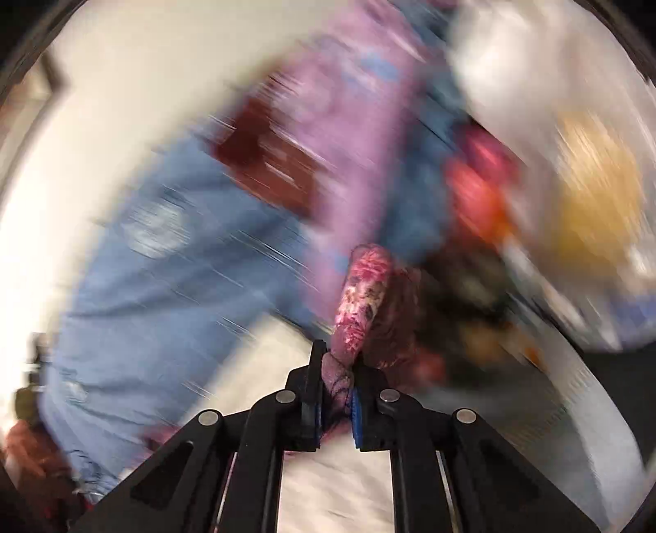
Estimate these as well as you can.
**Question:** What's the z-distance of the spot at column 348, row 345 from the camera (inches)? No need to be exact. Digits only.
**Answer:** 4

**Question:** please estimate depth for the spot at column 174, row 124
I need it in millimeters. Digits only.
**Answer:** 482

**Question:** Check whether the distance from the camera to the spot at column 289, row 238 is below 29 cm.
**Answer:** no

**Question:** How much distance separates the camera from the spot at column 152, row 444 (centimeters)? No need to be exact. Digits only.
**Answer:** 36

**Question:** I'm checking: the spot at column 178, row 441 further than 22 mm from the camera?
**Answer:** yes

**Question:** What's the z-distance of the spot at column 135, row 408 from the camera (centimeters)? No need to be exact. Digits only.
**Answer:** 39

